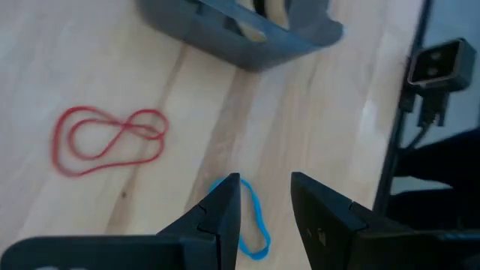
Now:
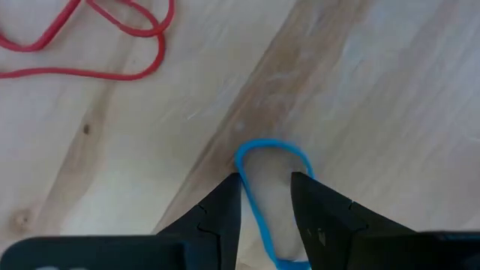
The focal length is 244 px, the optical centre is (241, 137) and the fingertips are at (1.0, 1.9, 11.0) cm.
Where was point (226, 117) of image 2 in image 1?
[199, 171]
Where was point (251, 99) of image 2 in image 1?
[210, 159]
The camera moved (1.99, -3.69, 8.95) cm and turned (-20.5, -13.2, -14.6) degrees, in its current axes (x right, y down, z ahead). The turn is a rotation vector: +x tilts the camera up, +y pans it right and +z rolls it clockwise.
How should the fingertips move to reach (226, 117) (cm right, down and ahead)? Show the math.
Match in image 1: (199, 171)
Lens distortion: small
With the camera's turn undone = (199, 171) rotated by (20.5, 13.2, 14.6) degrees = (259, 79)
Disparity in y = 79 - 117 = -38 px
Pixels from centre = 79 - 137 = -58 px
Depth = (focal length × move down - pixels from centre × move ahead) / disparity = (244 × (-3.69) - (-58) × 8.95) / (-38) = (-900.36 - (-519.1)) / (-38) = -381.26 / (-38) = 10.0 cm
Right of the camera = (x - centre x) × depth / focal length = (226 - 241) × 10.0 / 244 = -0.6 cm
Down from the camera = (y - centre y) × depth / focal length = (117 - 137) × 10.0 / 244 = -0.8 cm
Offset = (right, down, depth) - fingertips = (-0.6, -0.8, 10.0) - (1.0, 1.9, 11.0) = (-1.6, -2.7, -1.0) cm
Is that point where the fingertips would close? no
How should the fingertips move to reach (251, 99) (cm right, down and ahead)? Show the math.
Match in image 1: (210, 159)
Lens distortion: small
With the camera's turn undone = (210, 159) rotated by (20.5, 13.2, 14.6) degrees = (273, 69)
Disparity in y = 69 - 99 = -30 px
Pixels from centre = 69 - 137 = -68 px
Depth = (focal length × move down - pixels from centre × move ahead) / disparity = (244 × (-3.69) - (-68) × 8.95) / (-30) = (-900.36 - (-608.6)) / (-30) = -291.76 / (-30) = 9.7 cm
Right of the camera = (x - centre x) × depth / focal length = (251 - 241) × 9.7 / 244 = 0.4 cm
Down from the camera = (y - centre y) × depth / focal length = (99 - 137) × 9.7 / 244 = -1.5 cm
Offset = (right, down, depth) - fingertips = (0.4, -1.5, 9.7) - (1.0, 1.9, 11.0) = (-0.6, -3.4, -1.3) cm
Is that point where the fingertips would close? no
